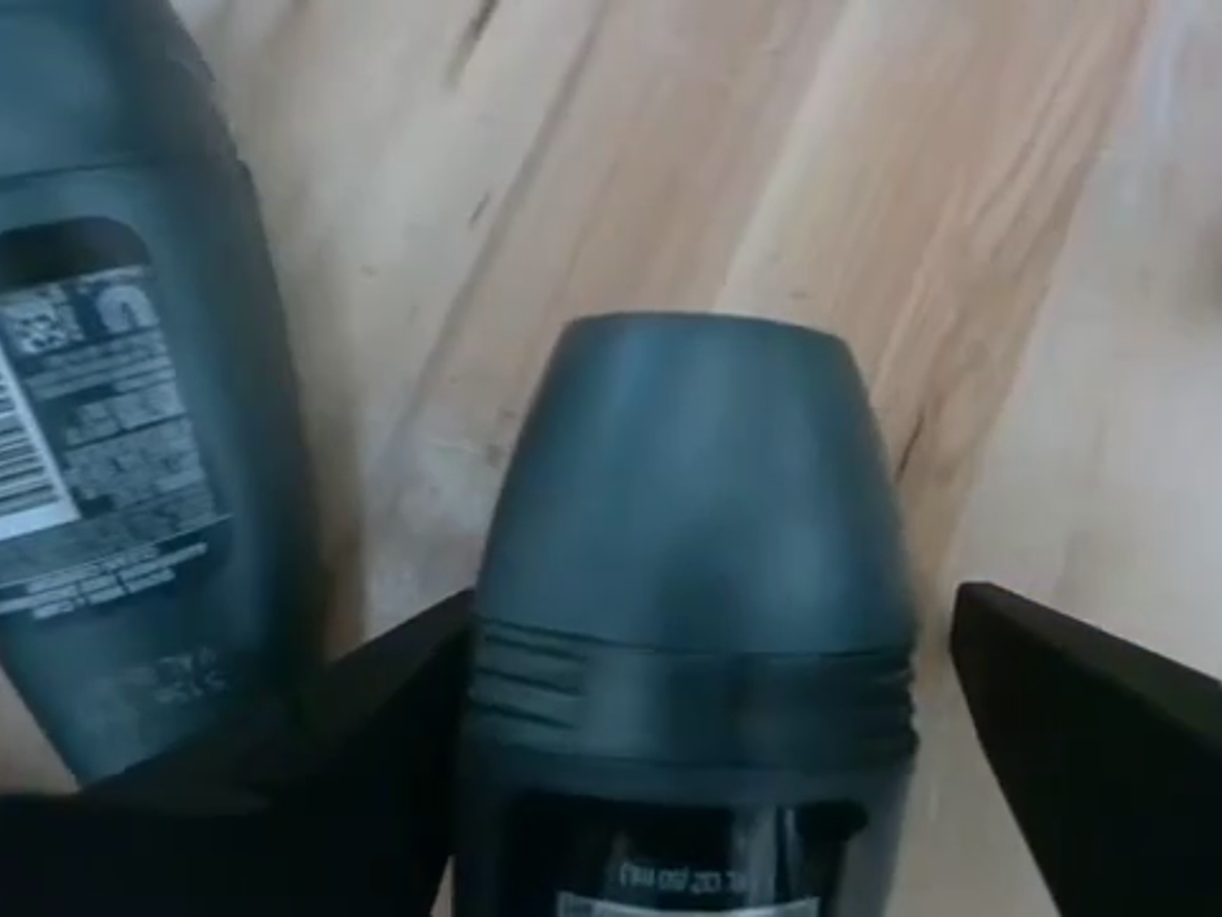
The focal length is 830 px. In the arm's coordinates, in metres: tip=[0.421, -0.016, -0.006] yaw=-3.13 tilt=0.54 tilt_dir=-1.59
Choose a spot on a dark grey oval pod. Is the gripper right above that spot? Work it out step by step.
Dark grey oval pod: at (693, 561)
Where the gripper would land: (737, 611)
Offset right in the image ~ -0.008 m
Offset up in the image ~ 0.004 m
Image right, in the arm's axes = (cos(yaw), sin(yaw)) = (cos(-3.13), sin(-3.13)) = (-1.000, -0.012)
Image up, in the arm's axes = (-sin(yaw), cos(yaw)) = (0.012, -1.000)
Move = offset right * image right + offset up * image up = -0.008 * (-1.000, -0.012) + 0.004 * (0.012, -1.000) = (0.008, -0.004) m
New position = tip + move = (0.421, -0.016) + (0.008, -0.004) = (0.429, -0.020) m
Length of the move = sqrt(0.008**2 + (-0.004)**2) = 0.009 m
Lined up (within 0.02 m)? 0.009 < 0.02, so yes
